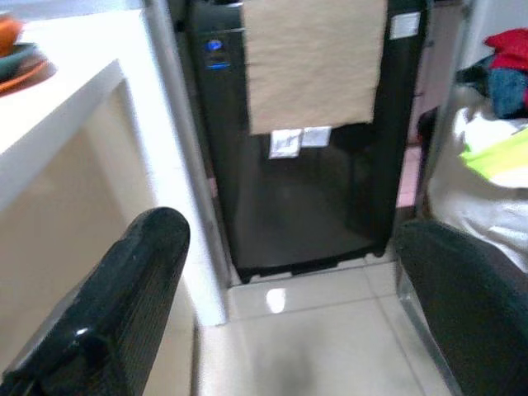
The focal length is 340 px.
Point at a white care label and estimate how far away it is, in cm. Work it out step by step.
Position in the image: (316, 136)
Opposite edges: (302, 136), (329, 136)
Size in pixels = 329 - 302 = 27 px
Actual size: about 6.8 cm
Depth = focal length * actual size / size in pixels = 340 * 6.8 / 27 = 85.6 cm
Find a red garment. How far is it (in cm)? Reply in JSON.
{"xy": [510, 44], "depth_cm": 51.4}
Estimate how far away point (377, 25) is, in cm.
68.9
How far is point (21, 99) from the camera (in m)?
0.364
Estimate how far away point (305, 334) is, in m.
0.931
